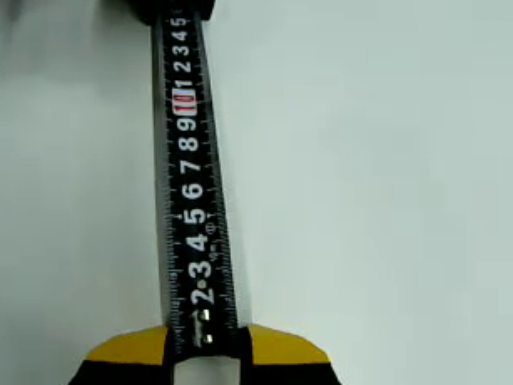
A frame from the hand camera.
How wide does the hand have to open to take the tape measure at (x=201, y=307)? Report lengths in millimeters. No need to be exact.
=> 22 millimeters.
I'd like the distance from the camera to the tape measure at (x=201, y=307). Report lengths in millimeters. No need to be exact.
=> 109 millimeters.
